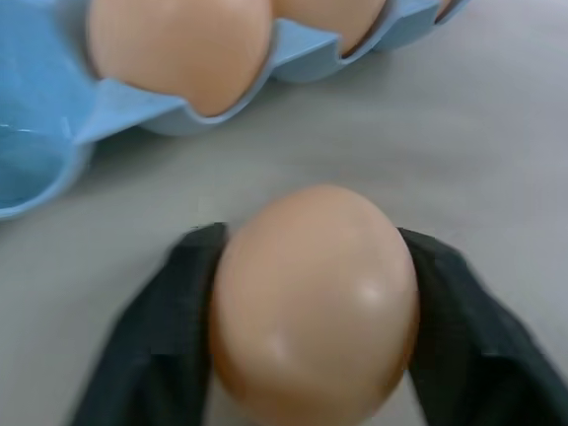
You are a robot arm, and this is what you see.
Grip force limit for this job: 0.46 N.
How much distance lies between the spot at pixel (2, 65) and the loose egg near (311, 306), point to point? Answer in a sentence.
Going straight from the spot at pixel (2, 65) to the loose egg near (311, 306) covers 9.1 centimeters.

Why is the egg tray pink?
The egg tray isn't pink; it is light blue.

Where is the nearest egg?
Between the dark gripper fingers

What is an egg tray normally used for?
It is used to hold and protect eggs during storage or transport.

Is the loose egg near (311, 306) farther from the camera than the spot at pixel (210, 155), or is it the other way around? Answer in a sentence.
When the loose egg near (311, 306) and the spot at pixel (210, 155) are compared by camera distance, the farther is the spot at pixel (210, 155).

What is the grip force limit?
The grip force limit is 0.46 N.

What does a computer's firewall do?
It filters network traffic to block unwanted connections.

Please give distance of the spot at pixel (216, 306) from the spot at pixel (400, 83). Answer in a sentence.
A string stretched from the spot at pixel (216, 306) to the spot at pixel (400, 83) would measure 11.0 centimeters.

